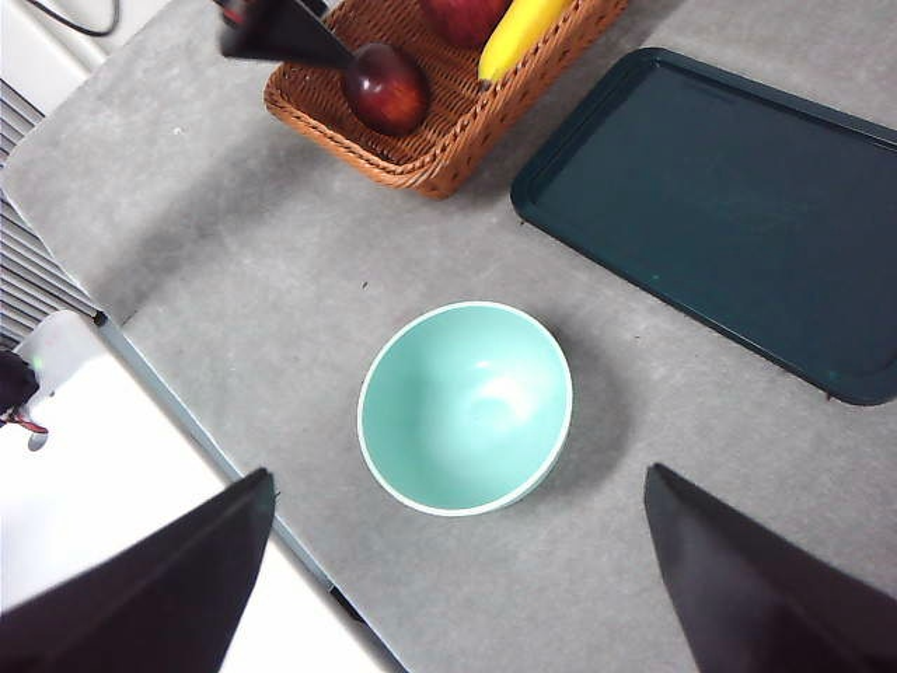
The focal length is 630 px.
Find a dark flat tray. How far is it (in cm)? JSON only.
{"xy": [728, 196], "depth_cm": 39.8}
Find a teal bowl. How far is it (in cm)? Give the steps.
Pixel: (466, 408)
Edge pixels: (358, 409), (571, 409)
Apparent size = 571 - 358 = 213 px
Actual size ≈ 12.2 cm
Distance from the camera = focal length · actual size / apparent size = 630 · 12.2 / 213 = 36.1 cm
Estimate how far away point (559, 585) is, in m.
0.336
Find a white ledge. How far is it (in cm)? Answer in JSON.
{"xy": [125, 490], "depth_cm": 45.5}
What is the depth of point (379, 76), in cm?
46.4
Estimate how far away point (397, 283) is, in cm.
45.7
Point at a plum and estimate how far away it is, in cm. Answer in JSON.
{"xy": [388, 86], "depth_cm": 46.4}
